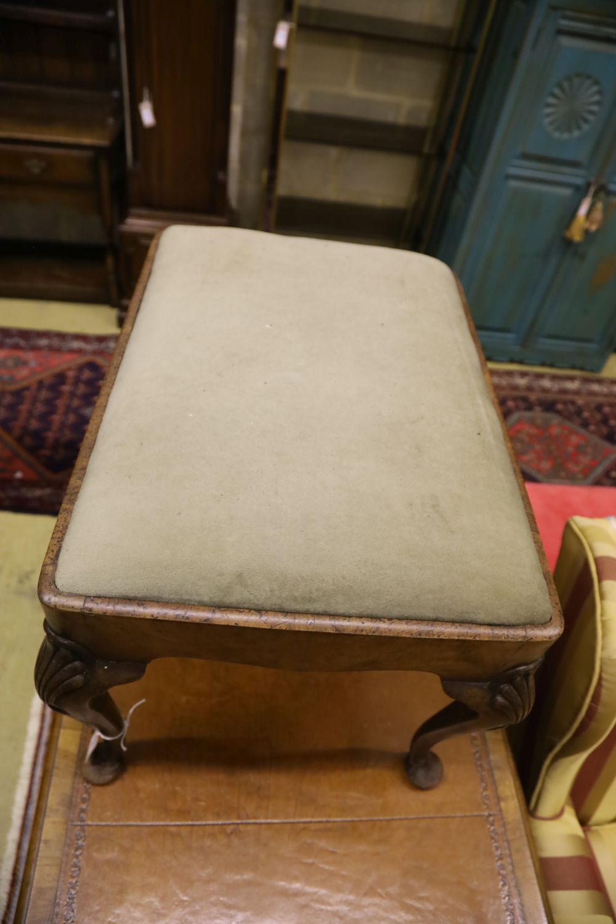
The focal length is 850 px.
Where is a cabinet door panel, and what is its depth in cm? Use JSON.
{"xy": [518, 255], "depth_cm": 199.5}
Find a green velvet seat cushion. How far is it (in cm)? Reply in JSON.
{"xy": [304, 441], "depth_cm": 86.9}
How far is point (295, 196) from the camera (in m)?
2.248
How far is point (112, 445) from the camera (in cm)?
85.6
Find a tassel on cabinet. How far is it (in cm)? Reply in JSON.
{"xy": [580, 218], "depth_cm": 187.6}
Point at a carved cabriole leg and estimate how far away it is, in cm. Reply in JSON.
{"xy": [86, 696], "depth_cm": 86.4}
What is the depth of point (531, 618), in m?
0.799
